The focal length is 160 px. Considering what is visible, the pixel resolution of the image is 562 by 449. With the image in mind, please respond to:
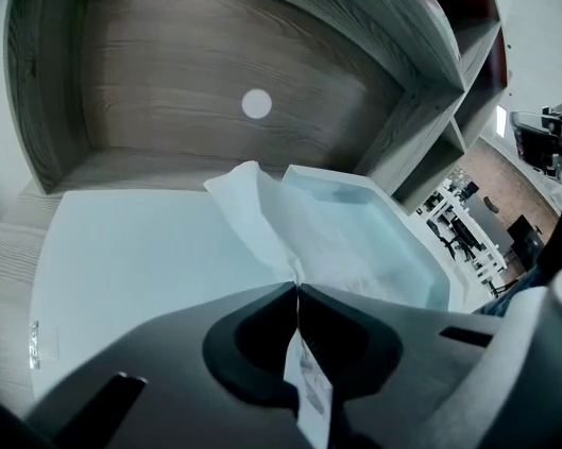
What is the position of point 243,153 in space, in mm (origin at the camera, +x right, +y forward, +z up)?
(-76, 299, 141)

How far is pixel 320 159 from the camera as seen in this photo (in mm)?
358

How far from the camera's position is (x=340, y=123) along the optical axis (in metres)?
0.289

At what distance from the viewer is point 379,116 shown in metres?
0.284

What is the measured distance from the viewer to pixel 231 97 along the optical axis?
20.9cm

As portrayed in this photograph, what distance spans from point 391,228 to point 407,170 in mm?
139

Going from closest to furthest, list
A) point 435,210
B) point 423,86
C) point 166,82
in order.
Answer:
point 166,82
point 423,86
point 435,210

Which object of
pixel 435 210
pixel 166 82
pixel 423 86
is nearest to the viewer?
pixel 166 82

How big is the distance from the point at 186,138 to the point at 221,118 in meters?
0.074

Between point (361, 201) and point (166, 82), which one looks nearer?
point (166, 82)

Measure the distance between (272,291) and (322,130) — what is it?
0.324m

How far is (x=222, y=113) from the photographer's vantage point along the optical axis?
22.7cm

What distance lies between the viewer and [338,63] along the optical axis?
0.610 feet

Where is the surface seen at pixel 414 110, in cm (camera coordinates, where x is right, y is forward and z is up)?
(28.8, 22.7, 24.2)

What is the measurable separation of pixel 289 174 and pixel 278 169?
132 mm

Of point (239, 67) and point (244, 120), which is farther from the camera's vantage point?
point (244, 120)

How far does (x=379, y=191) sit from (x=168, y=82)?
1.453ft

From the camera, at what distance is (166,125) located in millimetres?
213

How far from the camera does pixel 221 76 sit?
179 millimetres

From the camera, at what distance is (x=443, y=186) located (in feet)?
5.059

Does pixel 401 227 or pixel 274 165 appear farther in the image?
pixel 274 165

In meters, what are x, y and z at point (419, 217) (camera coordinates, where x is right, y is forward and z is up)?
(0.517, 0.482, 0.016)

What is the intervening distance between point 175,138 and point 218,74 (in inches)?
5.17
